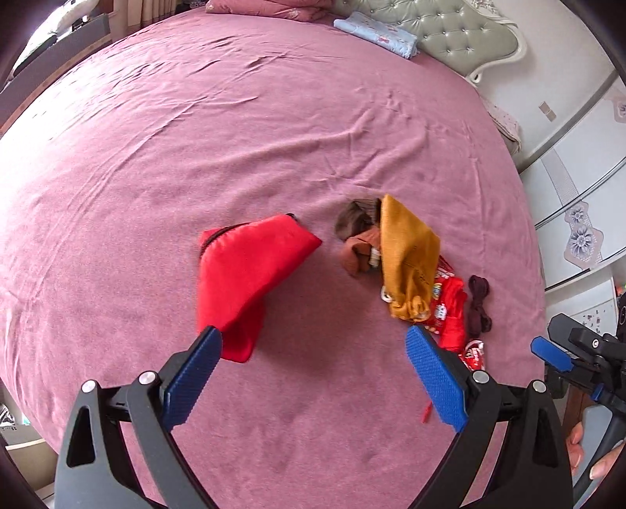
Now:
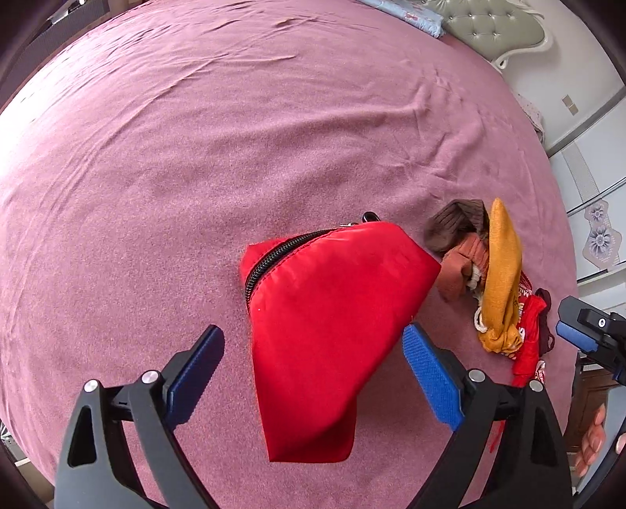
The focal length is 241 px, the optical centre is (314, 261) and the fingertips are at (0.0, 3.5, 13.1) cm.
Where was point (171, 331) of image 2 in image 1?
[157, 285]
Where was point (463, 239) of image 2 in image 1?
[367, 230]
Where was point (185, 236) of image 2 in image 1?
[170, 229]
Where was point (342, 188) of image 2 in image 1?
[272, 198]
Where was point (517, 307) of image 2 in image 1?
[429, 285]
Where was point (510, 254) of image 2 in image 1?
[398, 235]
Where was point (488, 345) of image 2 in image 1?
[394, 313]
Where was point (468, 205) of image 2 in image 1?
[363, 202]
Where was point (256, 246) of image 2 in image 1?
[208, 231]
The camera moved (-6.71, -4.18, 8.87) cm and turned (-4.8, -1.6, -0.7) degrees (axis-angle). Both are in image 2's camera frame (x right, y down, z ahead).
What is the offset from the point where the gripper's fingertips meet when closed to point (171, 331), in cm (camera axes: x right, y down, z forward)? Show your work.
Same point in image 1: (157, 285)
Lens distortion: too large to triangulate
Estimated depth ≈ 13.7 cm
Right of the camera ≈ -9.6 cm
Down from the camera ≈ 4.7 cm
From the fingertips = (right, down, depth) − fingertips = (-9.6, 4.7, 13.7) − (0.0, 3.5, 13.1) = (-9.6, 1.2, 0.6) cm
Between the fingers? no
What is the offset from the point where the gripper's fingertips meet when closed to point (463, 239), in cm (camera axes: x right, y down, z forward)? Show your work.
Same point in image 1: (367, 230)
Lens distortion: too large to triangulate
Estimated depth ≈ 19.1 cm
Right of the camera ≈ 13.7 cm
Down from the camera ≈ -2.0 cm
From the fingertips = (right, down, depth) − fingertips = (13.7, -2.0, 19.1) − (0.0, 3.5, 13.1) = (13.7, -5.5, 6.0) cm
Between the fingers? no
